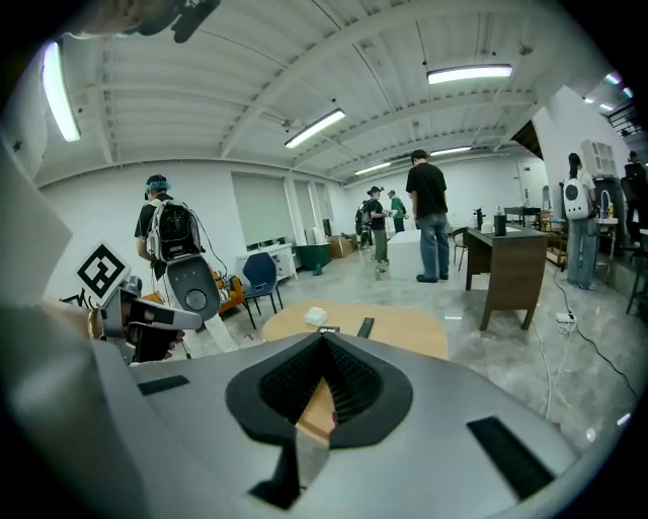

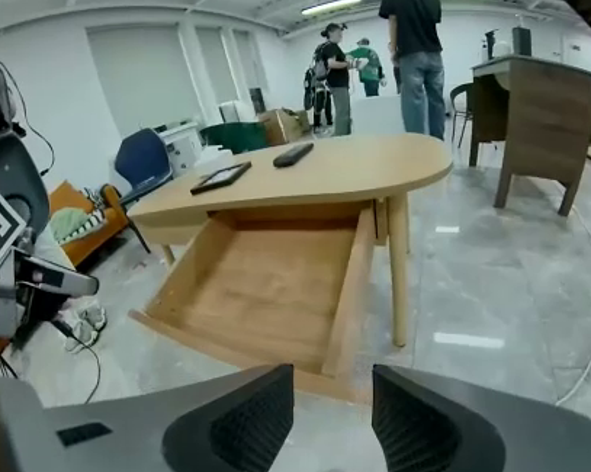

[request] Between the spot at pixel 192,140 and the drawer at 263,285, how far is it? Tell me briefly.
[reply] About 2.78 m apart.
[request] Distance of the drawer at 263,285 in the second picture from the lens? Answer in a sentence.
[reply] The depth is 0.37 m.
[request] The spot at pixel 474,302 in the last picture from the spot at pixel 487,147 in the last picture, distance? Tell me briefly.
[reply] ~2.29 m
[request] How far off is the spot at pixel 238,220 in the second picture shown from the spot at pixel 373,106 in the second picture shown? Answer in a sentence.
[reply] I'd say 1.94 m.
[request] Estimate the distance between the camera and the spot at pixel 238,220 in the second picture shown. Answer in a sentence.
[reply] It's about 0.52 m away.
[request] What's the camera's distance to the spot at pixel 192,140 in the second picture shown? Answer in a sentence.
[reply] That's 2.53 m.
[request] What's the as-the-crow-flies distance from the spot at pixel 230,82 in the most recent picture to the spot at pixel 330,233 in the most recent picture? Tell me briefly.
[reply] Estimated: 4.86 m.
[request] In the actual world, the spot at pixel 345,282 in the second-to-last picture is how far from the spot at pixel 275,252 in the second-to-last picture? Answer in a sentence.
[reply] I'd say 1.43 m.
